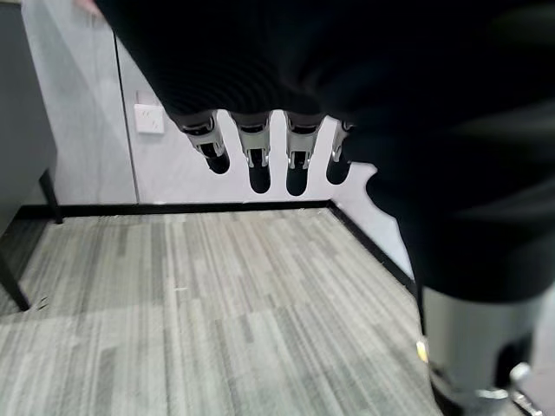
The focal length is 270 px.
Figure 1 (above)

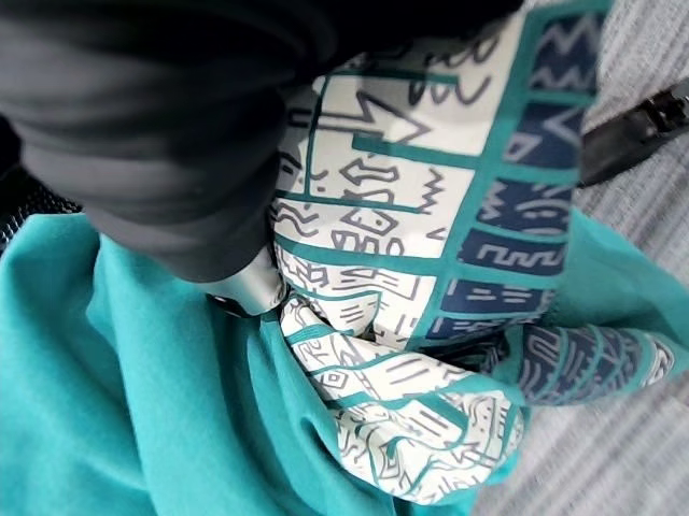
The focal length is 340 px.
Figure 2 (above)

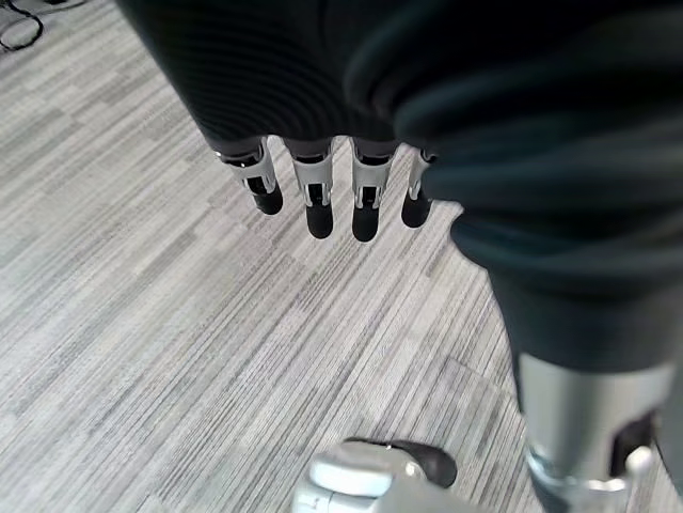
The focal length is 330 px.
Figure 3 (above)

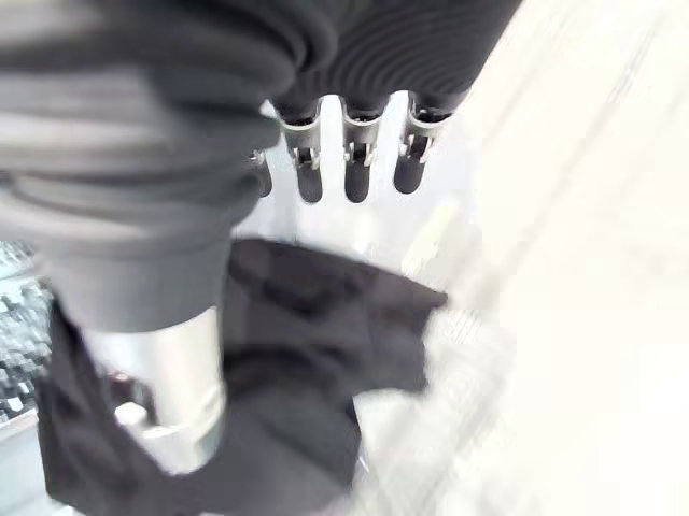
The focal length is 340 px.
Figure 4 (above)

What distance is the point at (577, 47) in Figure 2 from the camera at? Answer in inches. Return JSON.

{"result_in": 2.4}

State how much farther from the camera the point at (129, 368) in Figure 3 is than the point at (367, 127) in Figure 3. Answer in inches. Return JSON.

{"result_in": 17.5}

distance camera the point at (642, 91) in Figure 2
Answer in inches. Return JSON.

{"result_in": 15.9}

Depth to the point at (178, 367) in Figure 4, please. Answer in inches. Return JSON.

{"result_in": 2.9}

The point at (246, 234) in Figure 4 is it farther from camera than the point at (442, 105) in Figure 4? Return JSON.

{"result": true}

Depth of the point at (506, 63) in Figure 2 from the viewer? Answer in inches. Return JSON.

{"result_in": 2.0}

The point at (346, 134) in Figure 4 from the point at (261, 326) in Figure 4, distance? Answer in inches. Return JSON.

{"result_in": 4.2}

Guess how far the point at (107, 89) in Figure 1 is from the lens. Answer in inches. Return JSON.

{"result_in": 29.9}

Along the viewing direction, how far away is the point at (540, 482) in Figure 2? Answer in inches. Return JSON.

{"result_in": 18.7}

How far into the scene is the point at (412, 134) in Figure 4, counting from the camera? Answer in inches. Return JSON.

{"result_in": 5.1}

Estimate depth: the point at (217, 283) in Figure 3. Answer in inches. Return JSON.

{"result_in": 23.1}

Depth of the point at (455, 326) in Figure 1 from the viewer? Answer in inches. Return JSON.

{"result_in": 2.4}

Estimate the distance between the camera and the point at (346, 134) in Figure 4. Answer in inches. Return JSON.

{"result_in": 5.7}

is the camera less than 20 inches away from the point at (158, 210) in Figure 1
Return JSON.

{"result": false}

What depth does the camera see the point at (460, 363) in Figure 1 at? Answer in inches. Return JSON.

{"result_in": 2.5}

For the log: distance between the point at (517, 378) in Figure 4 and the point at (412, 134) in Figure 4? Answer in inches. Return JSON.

{"result_in": 13.6}

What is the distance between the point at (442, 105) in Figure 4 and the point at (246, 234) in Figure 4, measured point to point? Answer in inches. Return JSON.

{"result_in": 6.7}

